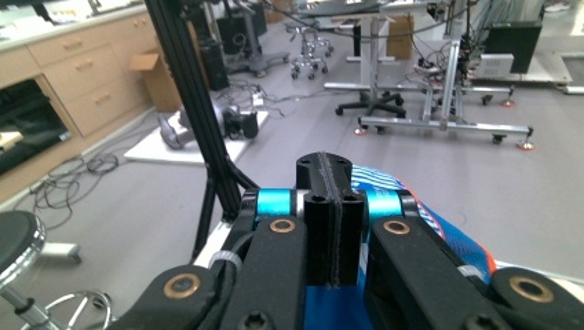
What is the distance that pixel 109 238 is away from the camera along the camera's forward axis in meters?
1.504

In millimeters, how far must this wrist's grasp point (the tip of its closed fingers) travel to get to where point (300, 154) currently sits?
1787

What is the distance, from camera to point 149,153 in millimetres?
2110

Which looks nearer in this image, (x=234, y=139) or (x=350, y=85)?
(x=234, y=139)

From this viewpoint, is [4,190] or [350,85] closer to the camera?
[4,190]

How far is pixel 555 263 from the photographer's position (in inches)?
44.08

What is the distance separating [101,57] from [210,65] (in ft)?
2.953

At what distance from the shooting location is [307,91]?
8.918 feet

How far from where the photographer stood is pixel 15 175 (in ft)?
6.429

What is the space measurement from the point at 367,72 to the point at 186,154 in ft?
5.287

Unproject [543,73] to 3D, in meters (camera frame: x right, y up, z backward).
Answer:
(1.949, 0.710, -2.301)

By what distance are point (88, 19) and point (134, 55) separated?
1.360 ft

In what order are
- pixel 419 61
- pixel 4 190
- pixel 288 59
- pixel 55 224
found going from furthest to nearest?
pixel 288 59 → pixel 419 61 → pixel 4 190 → pixel 55 224

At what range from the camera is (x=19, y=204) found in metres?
1.862

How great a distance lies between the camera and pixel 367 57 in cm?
245.5

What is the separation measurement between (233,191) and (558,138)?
1862 mm

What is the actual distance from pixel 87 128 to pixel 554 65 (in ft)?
12.308

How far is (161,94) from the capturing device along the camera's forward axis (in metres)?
2.594

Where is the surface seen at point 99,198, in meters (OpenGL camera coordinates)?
(-1.159, -0.204, -1.790)

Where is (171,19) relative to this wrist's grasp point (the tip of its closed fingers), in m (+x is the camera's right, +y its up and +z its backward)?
(-0.396, 0.472, -0.837)

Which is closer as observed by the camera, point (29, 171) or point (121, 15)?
point (29, 171)

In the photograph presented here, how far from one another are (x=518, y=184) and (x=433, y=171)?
38.9 cm

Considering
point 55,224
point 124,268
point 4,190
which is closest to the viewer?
point 124,268

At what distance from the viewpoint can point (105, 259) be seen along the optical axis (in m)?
1.394

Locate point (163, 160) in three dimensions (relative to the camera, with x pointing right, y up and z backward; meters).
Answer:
(-0.871, 0.032, -2.015)

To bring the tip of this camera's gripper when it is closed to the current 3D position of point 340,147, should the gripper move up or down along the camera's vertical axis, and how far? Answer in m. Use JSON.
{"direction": "up", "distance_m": 0.116}

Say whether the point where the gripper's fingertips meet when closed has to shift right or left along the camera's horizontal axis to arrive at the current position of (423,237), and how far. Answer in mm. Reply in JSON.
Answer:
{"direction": "right", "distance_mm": 20}
